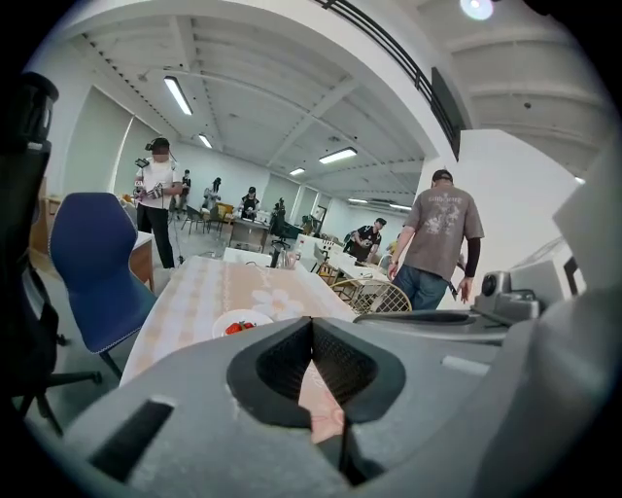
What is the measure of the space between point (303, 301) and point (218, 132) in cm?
481.6

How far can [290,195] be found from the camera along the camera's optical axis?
5.130 metres

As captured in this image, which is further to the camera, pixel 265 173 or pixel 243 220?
pixel 265 173

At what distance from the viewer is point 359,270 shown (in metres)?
1.827

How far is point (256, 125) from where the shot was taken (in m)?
2.606

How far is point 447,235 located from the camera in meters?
0.721

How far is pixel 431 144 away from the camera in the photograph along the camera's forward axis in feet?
4.327

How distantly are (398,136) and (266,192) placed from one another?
13.632 feet

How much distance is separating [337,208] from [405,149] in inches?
125.14

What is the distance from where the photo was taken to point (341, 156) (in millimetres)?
2606

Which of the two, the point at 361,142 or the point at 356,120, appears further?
the point at 361,142

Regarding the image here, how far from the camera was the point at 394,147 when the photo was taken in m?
2.087

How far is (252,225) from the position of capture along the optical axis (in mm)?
3091

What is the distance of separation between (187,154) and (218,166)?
123.0cm

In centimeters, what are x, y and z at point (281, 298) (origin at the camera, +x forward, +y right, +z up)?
(48.9, -10.6, -18.1)

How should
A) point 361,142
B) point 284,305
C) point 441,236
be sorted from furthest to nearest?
point 361,142 > point 441,236 > point 284,305

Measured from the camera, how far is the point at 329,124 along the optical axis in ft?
6.503

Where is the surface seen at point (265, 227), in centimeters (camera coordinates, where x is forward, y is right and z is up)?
(326.3, -105.3, 44.3)

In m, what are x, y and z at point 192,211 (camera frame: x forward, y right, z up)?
(3.035, -2.975, 0.873)

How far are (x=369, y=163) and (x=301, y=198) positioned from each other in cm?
257.7

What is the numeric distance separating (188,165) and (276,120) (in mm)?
3590

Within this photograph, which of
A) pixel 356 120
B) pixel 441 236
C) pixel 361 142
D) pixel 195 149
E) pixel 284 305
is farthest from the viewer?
pixel 195 149

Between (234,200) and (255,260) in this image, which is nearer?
(255,260)
